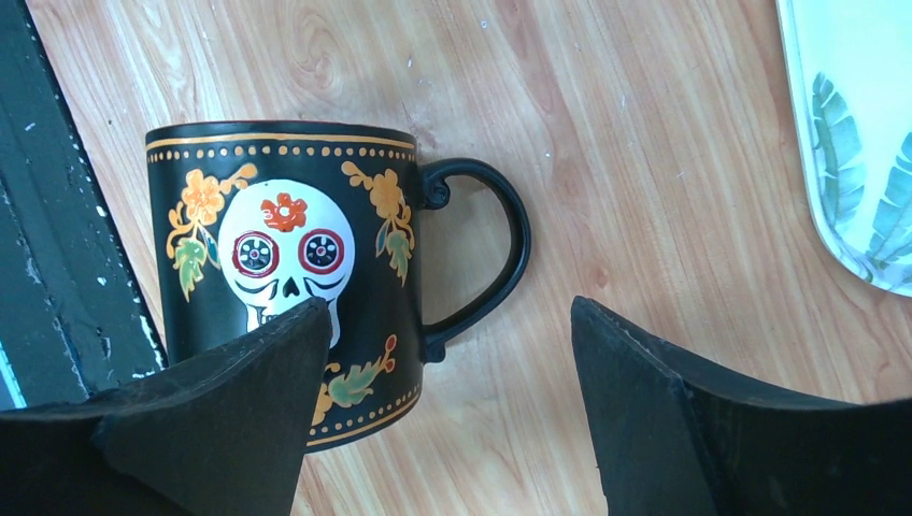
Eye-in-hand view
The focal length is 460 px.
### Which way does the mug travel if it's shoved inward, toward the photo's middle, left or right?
Right

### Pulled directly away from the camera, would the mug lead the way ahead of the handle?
No

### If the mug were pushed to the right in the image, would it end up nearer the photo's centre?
Yes

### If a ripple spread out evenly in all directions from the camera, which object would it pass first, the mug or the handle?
The mug

